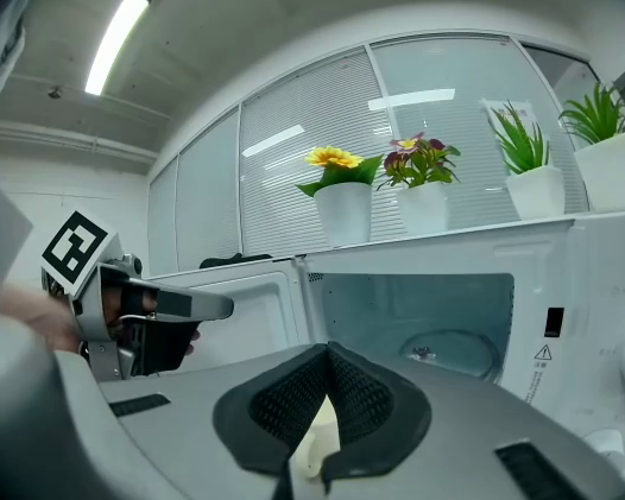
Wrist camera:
- the turntable at (456, 350) distance from the surface at (423, 329): 10.6cm
- the surface at (486, 302) depth estimate: 24.2cm
- camera-to-surface at (398, 96) distance: 74.5cm
- Euclidean the surface at (398, 96)–the surface at (258, 116): 103.1cm
